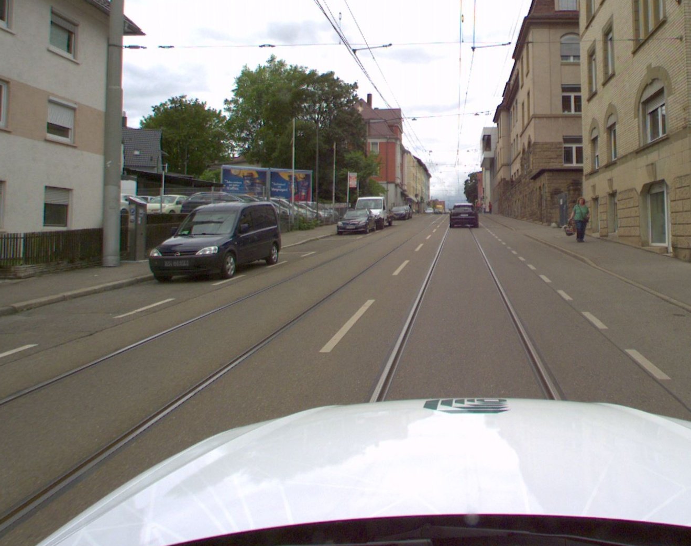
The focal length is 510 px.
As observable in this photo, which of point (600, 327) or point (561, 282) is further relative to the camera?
point (561, 282)

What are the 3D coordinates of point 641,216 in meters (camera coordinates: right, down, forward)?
(9.32, -1.65, 14.42)

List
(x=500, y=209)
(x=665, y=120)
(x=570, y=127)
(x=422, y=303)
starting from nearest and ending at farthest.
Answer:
(x=422, y=303) → (x=665, y=120) → (x=570, y=127) → (x=500, y=209)

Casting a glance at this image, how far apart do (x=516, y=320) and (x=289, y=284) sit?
5.41m

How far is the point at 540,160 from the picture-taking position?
35.3 m

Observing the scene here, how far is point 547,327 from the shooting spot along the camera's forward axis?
243 inches

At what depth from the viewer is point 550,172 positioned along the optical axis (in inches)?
1194

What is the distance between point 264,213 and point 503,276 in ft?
22.9

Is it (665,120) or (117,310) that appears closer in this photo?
(117,310)

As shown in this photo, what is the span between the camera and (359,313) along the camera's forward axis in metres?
7.65

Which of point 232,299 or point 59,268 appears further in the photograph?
point 59,268

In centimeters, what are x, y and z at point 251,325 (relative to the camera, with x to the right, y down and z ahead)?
(-116, 65, 731)

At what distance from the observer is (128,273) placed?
13.4 metres

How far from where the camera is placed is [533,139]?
35542mm

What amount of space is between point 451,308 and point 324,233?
21.9m

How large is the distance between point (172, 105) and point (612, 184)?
63106 mm

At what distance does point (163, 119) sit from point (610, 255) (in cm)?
6472

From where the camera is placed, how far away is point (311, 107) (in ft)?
163

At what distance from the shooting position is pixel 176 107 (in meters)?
70.1

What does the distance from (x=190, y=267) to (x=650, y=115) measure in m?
13.5

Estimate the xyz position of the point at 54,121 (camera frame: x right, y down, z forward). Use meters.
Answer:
(-9.27, -5.03, 18.71)

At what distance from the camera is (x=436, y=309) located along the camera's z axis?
7722mm

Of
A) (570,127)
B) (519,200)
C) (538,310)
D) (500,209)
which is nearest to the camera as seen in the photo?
(538,310)
